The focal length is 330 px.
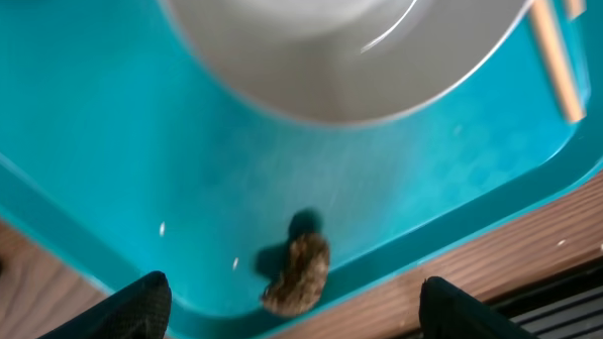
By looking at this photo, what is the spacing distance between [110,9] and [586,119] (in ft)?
0.785

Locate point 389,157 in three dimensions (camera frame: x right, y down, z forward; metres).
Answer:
(0.048, -0.006, 0.181)

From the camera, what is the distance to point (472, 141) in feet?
0.590

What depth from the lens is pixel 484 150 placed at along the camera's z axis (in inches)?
7.21

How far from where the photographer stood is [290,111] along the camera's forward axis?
4.46 inches

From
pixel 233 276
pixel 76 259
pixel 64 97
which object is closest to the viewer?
pixel 64 97

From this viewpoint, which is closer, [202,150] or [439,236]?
[202,150]

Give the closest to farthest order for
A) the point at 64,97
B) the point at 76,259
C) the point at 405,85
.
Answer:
the point at 405,85, the point at 64,97, the point at 76,259

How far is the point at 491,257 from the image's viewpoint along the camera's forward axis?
0.228 metres

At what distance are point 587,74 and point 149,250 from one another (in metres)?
0.257

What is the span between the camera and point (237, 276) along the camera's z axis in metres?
0.215

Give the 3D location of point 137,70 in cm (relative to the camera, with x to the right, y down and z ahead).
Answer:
(-7.5, -4.5, 14.9)

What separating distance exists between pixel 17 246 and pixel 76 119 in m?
0.102

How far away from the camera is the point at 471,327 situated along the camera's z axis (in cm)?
7.0

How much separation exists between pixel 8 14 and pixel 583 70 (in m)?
0.264

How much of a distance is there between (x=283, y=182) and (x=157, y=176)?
6.8 cm

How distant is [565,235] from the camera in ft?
0.728

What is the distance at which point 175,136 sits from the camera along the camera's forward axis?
165 mm

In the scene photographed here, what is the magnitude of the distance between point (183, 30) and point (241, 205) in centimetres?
11.0

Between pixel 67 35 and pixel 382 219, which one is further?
pixel 382 219

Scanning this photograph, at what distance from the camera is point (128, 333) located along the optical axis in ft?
0.236

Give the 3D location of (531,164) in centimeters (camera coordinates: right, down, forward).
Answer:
(13.3, -0.3, 19.0)

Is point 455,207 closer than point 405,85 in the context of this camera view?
No
